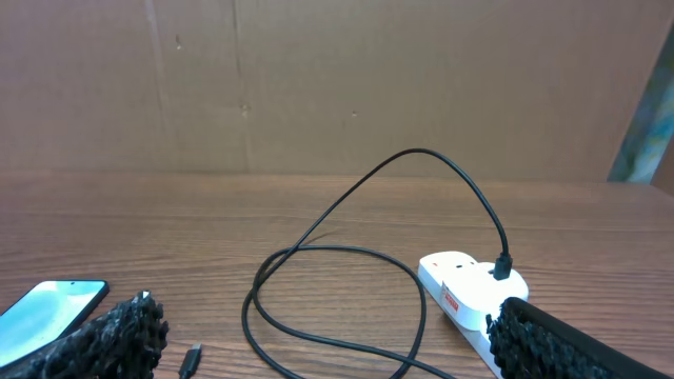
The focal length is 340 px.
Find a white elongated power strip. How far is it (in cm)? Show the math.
Location: (469, 294)
Endpoints: (454, 324), (517, 273)
Apparent size = √((517 − 454)² + (324 − 273)²) = 81 px
True size ≈ 7.2 cm
Distance from the camera = focal length × true size ÷ apparent size = 340 × 7.2 ÷ 81 = 30.2 cm
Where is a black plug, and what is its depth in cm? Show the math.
Location: (503, 262)
Endpoints: (500, 279), (506, 254)
Apparent size = √((506 − 500)² + (279 − 254)²) = 26 px
True size ≈ 2.2 cm
Distance from the camera = focal length × true size ÷ apparent size = 340 × 2.2 ÷ 26 = 28.8 cm
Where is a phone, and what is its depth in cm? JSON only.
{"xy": [47, 314], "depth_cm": 31.7}
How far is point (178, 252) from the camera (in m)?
0.420
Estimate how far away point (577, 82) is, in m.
0.553
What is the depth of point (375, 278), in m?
0.380
